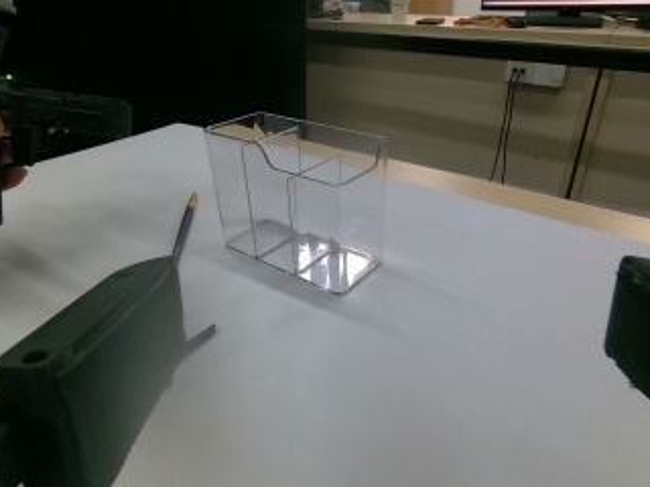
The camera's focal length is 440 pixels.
From the viewpoint of this photo, the point at <287, 70> is 1.409 m away.
Seen from the camera, the point at <510, 276> lies at a depth of 0.325 m.
Measured from the camera, the point at <98, 335> is 0.063 m away.
Of the point at <518, 181> and the point at <281, 246>, nearest the camera position is the point at <281, 246>.
The distance from the camera to the point at <533, 59> is 0.996 m.
Measured point to point, the point at <533, 59> and the point at <287, 70> are 0.742 m apart.
The image puts the point at <606, 250> at a depth of 0.350 m.
The vector from the point at <98, 335> to the point at <518, 181> has a length of 1.617 m.
